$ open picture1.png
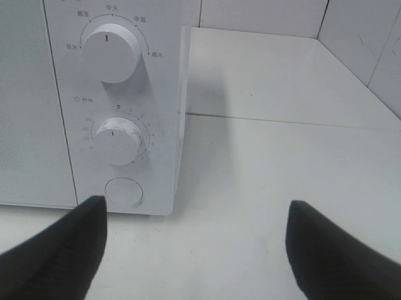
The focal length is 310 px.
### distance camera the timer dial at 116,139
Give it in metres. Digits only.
0.248

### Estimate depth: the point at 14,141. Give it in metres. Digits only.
0.267

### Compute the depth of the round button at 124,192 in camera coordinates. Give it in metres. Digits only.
0.299

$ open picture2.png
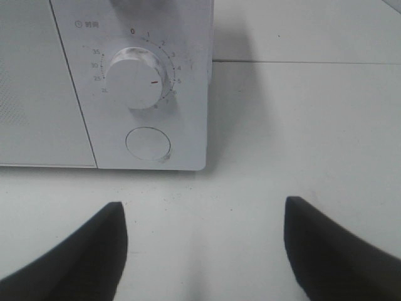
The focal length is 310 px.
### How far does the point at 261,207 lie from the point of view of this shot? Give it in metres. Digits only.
0.263

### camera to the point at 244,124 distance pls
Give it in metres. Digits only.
0.354

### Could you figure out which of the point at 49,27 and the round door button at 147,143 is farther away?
round door button at 147,143

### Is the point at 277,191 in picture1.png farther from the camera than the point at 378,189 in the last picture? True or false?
True

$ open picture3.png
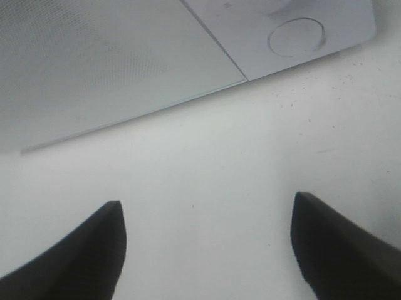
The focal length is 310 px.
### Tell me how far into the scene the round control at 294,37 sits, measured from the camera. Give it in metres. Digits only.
0.201

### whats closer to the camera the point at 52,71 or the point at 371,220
point at 371,220

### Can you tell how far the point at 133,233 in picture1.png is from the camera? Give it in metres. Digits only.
0.314

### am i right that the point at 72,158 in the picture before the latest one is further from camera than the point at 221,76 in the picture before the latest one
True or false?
False

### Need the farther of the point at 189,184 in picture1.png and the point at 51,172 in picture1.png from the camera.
point at 189,184 in picture1.png

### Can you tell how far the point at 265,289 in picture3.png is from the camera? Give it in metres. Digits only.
0.063

